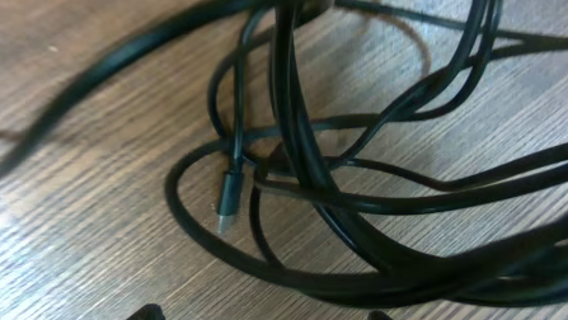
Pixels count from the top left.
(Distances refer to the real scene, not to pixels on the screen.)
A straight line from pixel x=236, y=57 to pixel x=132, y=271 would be 8.9 centimetres long.
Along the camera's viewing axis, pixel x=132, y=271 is 14.9 centimetres out.
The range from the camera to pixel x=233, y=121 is 15.9 centimetres.
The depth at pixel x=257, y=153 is 16.2 centimetres.
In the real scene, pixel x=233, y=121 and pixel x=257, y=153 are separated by 1.5 centimetres, point to point.
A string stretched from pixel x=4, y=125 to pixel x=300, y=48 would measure 11.0 centimetres.
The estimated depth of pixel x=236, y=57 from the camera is 15.9 centimetres.
